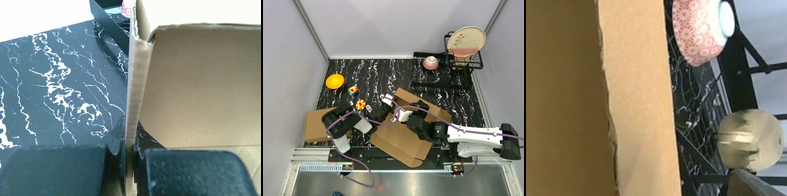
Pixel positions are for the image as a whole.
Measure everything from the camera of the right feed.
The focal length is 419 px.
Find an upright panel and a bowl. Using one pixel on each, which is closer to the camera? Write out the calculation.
Upright panel: pixel (642, 144), depth ≈ 17.1 cm
Bowl: pixel (701, 24), depth ≈ 56.4 cm
Depths: 17.1 < 56.4
Closer to the camera: upright panel
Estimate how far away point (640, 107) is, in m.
0.169
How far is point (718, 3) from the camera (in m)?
0.577
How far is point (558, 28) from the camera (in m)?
0.219
